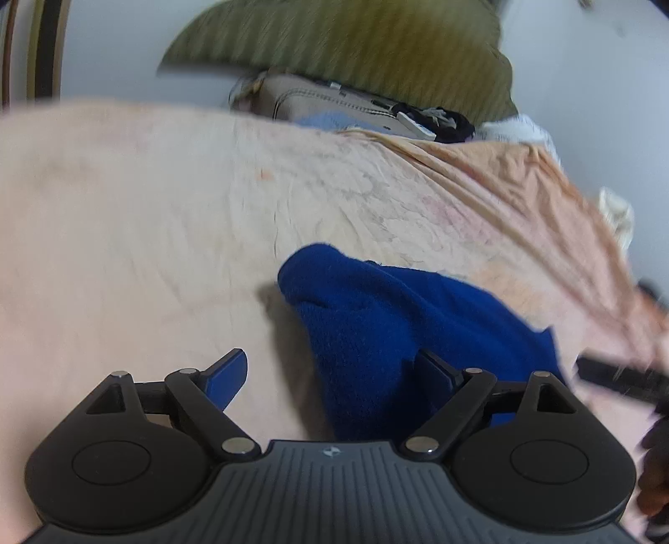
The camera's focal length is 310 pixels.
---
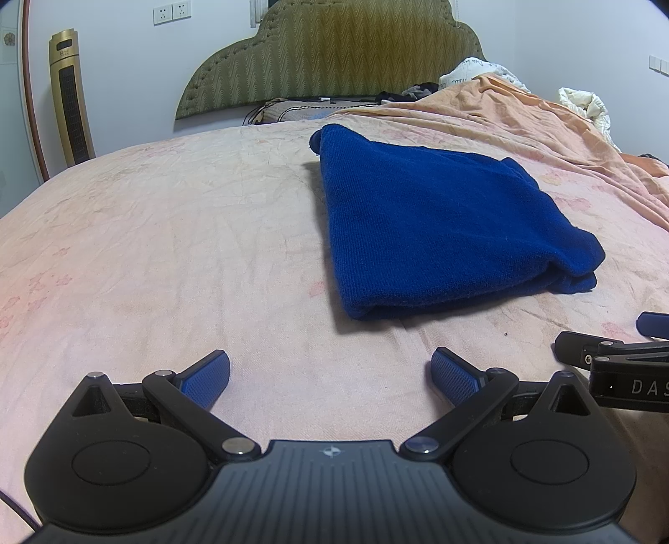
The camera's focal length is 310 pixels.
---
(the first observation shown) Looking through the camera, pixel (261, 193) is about thirty centimetres away.
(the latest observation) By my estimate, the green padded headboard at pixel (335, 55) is one hundred twenty-six centimetres from the camera.
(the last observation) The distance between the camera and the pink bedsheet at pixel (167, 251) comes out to twenty-three centimetres.
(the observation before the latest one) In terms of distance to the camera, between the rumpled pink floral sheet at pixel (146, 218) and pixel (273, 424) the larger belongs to the rumpled pink floral sheet at pixel (146, 218).
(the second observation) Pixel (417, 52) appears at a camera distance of one hundred thirty-eight centimetres.
